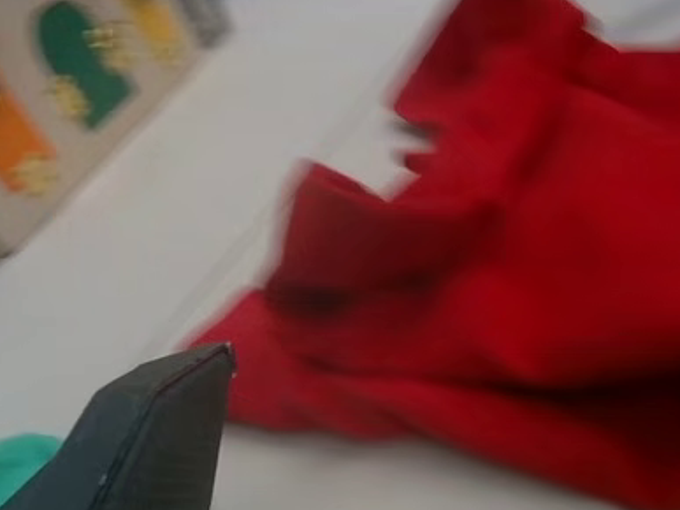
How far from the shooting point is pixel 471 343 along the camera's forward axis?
17.5 centimetres

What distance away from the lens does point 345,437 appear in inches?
8.02

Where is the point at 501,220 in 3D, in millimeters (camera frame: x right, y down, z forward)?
(51, -11, 218)

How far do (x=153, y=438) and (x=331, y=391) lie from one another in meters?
0.13

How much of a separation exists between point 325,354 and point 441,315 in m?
0.04

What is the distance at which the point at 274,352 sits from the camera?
0.21 metres

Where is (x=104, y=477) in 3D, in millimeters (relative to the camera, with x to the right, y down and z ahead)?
(-21, 20, 62)

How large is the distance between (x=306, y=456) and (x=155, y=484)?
0.455ft

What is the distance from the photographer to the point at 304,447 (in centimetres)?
20.7

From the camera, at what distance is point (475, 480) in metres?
0.17

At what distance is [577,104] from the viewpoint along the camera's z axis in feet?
0.88

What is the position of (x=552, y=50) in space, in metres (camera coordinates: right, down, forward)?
(0.092, -0.089, 0.300)

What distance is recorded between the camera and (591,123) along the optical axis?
0.25 m

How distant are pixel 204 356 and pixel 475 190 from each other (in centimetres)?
15.0

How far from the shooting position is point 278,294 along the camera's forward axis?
21.5 centimetres

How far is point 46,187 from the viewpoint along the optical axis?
44.7 centimetres

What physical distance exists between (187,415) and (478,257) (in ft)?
0.45
